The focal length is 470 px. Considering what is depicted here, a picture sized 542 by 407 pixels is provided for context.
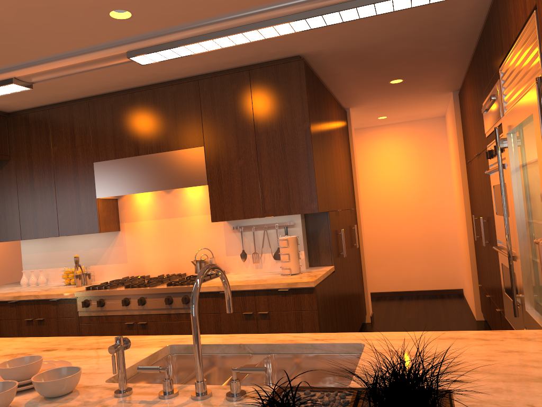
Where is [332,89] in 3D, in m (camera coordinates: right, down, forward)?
(0.62, -1.15, 4.75)

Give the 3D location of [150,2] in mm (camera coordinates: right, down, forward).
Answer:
(-657, -1089, 2551)

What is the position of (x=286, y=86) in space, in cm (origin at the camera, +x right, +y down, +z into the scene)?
(12, -90, 361)

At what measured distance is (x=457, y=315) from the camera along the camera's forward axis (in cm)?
559

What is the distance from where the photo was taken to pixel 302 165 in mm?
3570

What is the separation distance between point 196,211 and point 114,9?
196cm

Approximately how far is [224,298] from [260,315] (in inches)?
11.6

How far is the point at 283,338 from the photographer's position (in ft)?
5.82

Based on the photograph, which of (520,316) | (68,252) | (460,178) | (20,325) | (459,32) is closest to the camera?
(520,316)

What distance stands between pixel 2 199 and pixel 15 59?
5.89 ft

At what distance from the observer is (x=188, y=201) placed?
420cm

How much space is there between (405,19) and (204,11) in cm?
134

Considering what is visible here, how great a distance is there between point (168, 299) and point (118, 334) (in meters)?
0.56

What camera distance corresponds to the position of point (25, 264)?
4.76 metres

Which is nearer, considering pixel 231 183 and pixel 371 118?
pixel 231 183

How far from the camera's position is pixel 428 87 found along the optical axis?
5.03m

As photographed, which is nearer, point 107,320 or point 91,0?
point 91,0

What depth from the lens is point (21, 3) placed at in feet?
7.96

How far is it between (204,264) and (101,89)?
1729mm

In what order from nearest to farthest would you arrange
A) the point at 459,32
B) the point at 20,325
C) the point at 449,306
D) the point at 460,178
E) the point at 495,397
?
the point at 495,397
the point at 459,32
the point at 20,325
the point at 460,178
the point at 449,306

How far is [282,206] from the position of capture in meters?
3.62

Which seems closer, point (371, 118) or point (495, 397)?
point (495, 397)

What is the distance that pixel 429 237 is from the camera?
22.7 feet
